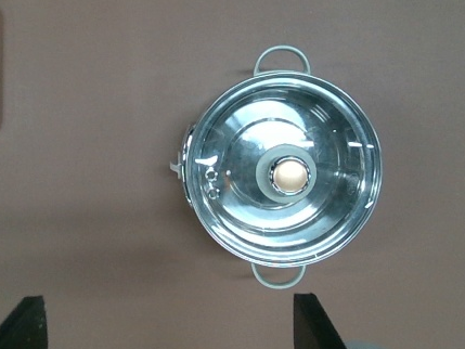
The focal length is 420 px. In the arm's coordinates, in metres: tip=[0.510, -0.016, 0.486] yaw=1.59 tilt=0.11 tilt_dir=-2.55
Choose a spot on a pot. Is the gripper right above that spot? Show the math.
Pot: at (278, 166)
Spot straight below the gripper: (203, 188)
Offset right in the image ≈ 0.086 m
Offset up in the image ≈ 0.031 m
Image right, in the arm's axes = (cos(yaw), sin(yaw)) = (cos(1.59), sin(1.59)) = (-0.019, 1.000)
Image up, in the arm's axes = (-sin(yaw), cos(yaw)) = (-1.000, -0.019)
Move = offset right × image right + offset up × image up = 0.086 × (-0.019, 1.000) + 0.031 × (-1.000, -0.019) = (-0.033, 0.085) m
New position = tip + move = (0.510, -0.016) + (-0.033, 0.085) = (0.477, 0.069) m
Length of the move = √((-0.033)² + 0.085²) = 0.091 m
Lined up (within 0.02 m)? 0.091 ≥ 0.02, so no
